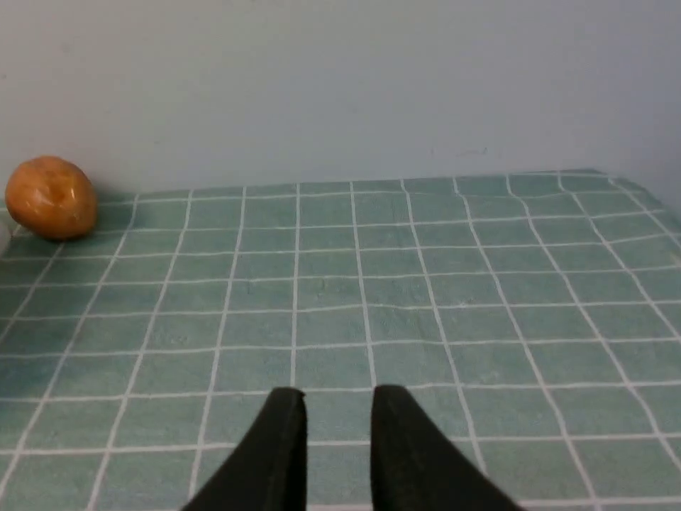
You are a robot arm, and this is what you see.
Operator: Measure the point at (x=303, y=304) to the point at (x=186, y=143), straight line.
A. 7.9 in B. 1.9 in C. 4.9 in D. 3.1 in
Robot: A
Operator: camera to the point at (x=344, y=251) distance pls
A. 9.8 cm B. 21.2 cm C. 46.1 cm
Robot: C
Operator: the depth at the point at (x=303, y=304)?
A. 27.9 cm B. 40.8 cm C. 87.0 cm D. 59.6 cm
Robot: B
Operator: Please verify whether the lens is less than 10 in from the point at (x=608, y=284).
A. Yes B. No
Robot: B
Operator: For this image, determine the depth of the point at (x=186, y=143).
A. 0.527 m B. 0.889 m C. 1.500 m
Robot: A
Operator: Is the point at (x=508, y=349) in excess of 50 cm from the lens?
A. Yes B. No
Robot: B
